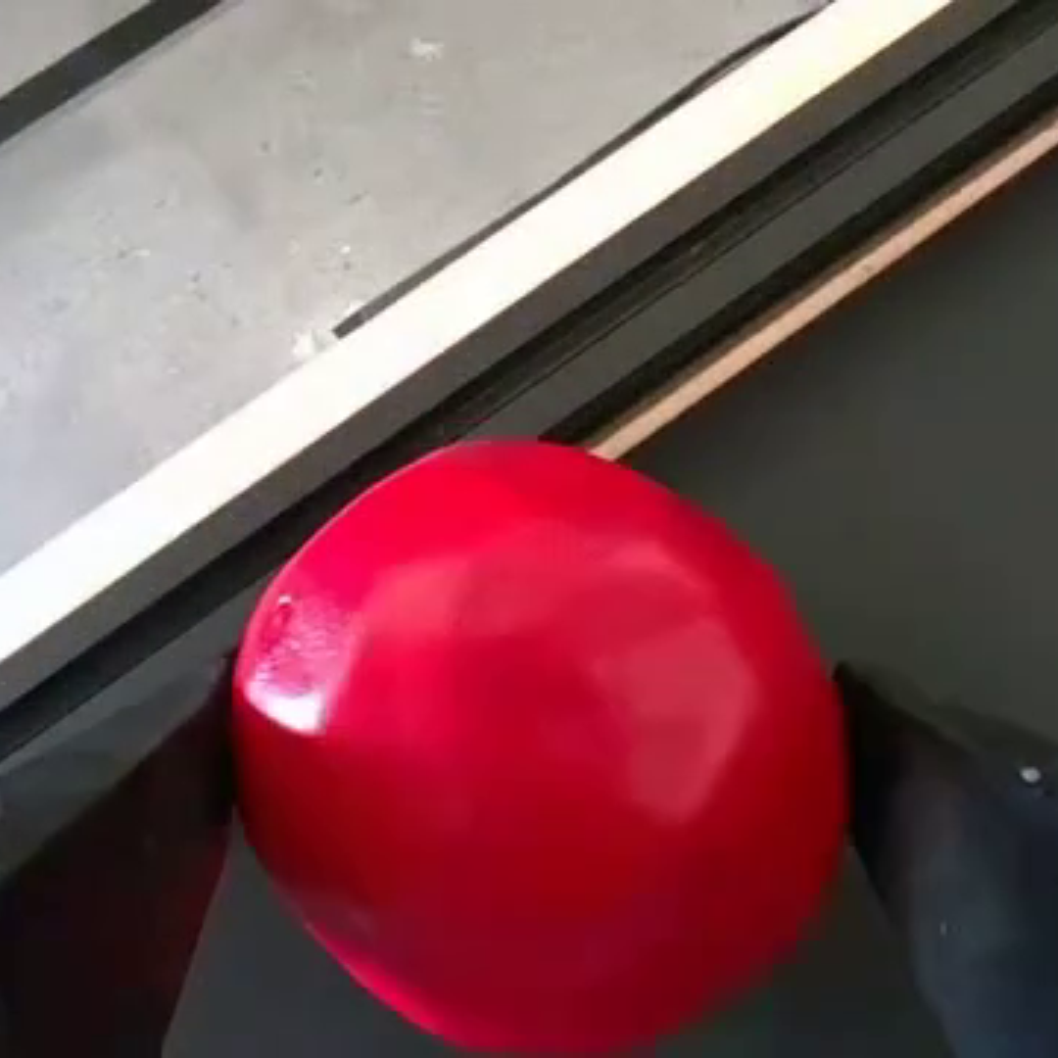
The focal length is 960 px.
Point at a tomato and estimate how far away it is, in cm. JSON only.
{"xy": [545, 789], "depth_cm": 8.4}
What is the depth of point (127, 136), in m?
0.882
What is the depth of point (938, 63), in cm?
13.5
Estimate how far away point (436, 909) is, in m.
0.086
